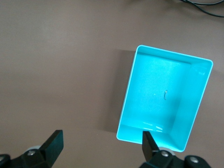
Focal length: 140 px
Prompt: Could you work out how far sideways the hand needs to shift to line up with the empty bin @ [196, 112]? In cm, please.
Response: 29.1 right

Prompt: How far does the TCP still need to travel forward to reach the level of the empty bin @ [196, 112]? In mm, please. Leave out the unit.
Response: 275

